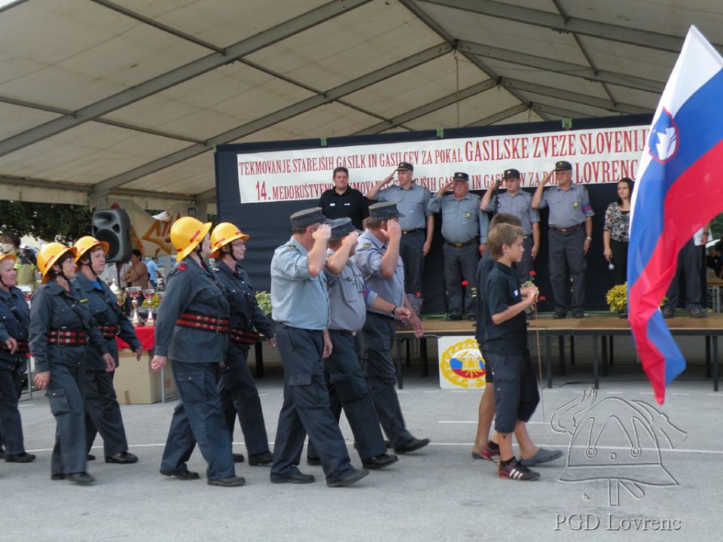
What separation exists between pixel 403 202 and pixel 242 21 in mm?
4546

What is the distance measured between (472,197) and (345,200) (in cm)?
160

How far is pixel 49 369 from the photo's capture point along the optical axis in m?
6.62

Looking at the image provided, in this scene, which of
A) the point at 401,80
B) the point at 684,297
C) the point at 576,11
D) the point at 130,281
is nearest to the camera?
the point at 684,297

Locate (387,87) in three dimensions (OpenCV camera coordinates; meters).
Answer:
(0.58, -4.06, 20.19)

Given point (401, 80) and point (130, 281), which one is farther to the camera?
point (401, 80)

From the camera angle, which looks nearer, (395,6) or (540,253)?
(540,253)

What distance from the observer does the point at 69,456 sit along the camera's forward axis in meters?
6.52

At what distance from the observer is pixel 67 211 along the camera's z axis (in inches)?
1080

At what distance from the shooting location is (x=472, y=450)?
6828 millimetres

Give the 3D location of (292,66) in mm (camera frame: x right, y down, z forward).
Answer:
(-1275, -3784, 16875)

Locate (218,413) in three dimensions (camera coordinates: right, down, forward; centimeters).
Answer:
(-98, 98, 628)

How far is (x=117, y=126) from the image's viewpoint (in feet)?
55.5

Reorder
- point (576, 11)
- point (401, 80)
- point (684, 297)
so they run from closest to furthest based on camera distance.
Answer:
point (684, 297)
point (576, 11)
point (401, 80)

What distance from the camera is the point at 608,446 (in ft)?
23.1

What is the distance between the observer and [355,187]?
12055mm

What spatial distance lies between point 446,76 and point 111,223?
8531 millimetres

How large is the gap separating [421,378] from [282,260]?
5909 mm

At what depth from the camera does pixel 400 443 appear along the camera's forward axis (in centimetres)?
702

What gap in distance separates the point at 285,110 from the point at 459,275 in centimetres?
916

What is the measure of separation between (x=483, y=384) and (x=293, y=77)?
9.41 m

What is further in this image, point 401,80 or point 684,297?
point 401,80

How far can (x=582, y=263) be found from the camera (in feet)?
36.2
